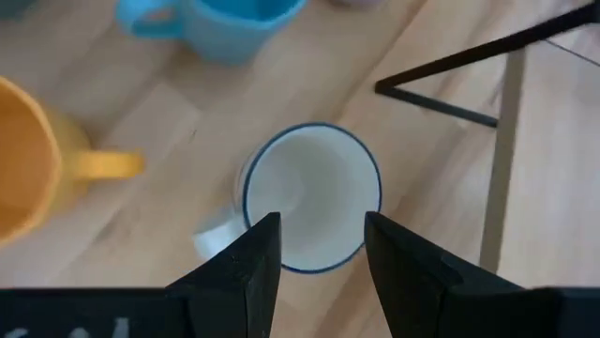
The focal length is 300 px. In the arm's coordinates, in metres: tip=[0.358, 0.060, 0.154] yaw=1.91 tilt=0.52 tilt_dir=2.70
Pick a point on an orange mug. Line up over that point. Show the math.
Orange mug: at (44, 169)
Where the gripper would land: (238, 192)
Gap right in the picture ≈ -0.137 m
Gap up in the picture ≈ 0.020 m
Picture right, in the arm's axes = (cos(yaw), sin(yaw)) = (cos(1.91), sin(1.91)) = (-0.333, 0.943)
Picture up, in the arm's axes = (-sin(yaw), cos(yaw)) = (-0.943, -0.333)
Move = gap right × picture right + gap up × picture up = -0.137 × (-0.333, 0.943) + 0.020 × (-0.943, -0.333) = (0.027, -0.136) m
Goal = tip + move = (0.358, 0.060) + (0.027, -0.136) = (0.385, -0.076) m
Length of the move = √(0.027² + (-0.136)²) = 0.139 m
Lined up already (within 0.02 m)? 0.139 ≥ 0.02, so no
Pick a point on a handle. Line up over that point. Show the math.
Handle: at (100, 164)
Where the gripper would land: (238, 192)
Gap right in the picture ≈ -0.087 m
Gap up in the picture ≈ 0.021 m
Picture right, in the arm's axes = (cos(yaw), sin(yaw)) = (cos(1.91), sin(1.91)) = (-0.333, 0.943)
Picture up, in the arm's axes = (-sin(yaw), cos(yaw)) = (-0.943, -0.333)
Move = gap right × picture right + gap up × picture up = -0.087 × (-0.333, 0.943) + 0.021 × (-0.943, -0.333) = (0.009, -0.089) m
Goal = tip + move = (0.358, 0.060) + (0.009, -0.089) = (0.367, -0.029) m
Length of the move = √(0.009² + (-0.089)²) = 0.089 m
Lined up already (within 0.02 m)? 0.089 ≥ 0.02, so no
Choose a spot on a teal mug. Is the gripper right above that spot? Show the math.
Teal mug: at (226, 27)
Where the gripper would land: (238, 192)
Gap right in the picture ≈ -0.024 m
Gap up in the picture ≈ 0.100 m
Picture right, in the arm's axes = (cos(yaw), sin(yaw)) = (cos(1.91), sin(1.91)) = (-0.333, 0.943)
Picture up, in the arm's axes = (-sin(yaw), cos(yaw)) = (-0.943, -0.333)
Move = gap right × picture right + gap up × picture up = -0.024 × (-0.333, 0.943) + 0.100 × (-0.943, -0.333) = (-0.086, -0.056) m
Goal = tip + move = (0.358, 0.060) + (-0.086, -0.056) = (0.272, 0.004) m
Length of the move = √((-0.086)² + (-0.056)²) = 0.103 m
Lined up (within 0.02 m)? 0.103 ≥ 0.02, so no
